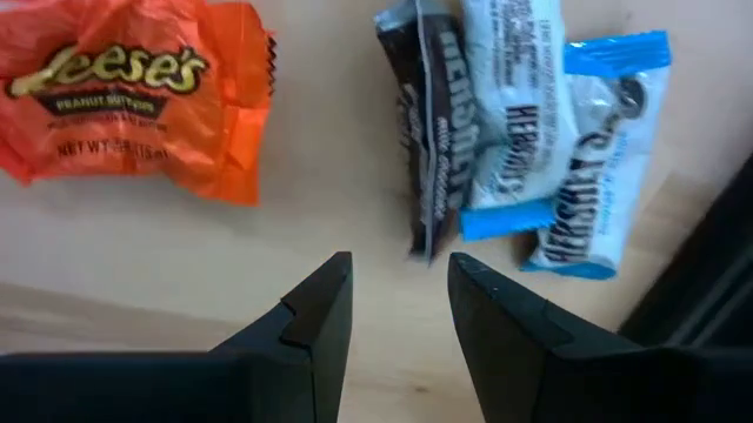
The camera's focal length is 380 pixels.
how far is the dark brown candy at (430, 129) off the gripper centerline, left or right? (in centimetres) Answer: 0.5 centimetres right.
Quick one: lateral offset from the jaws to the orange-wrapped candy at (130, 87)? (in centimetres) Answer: 7.1 centimetres left.
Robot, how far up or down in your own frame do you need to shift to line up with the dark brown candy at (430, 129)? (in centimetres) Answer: 4.0 centimetres up.
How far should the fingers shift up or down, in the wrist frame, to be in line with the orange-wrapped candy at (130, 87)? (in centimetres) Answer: 5.1 centimetres up.
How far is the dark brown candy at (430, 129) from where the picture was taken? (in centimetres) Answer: ~10.2 centimetres.
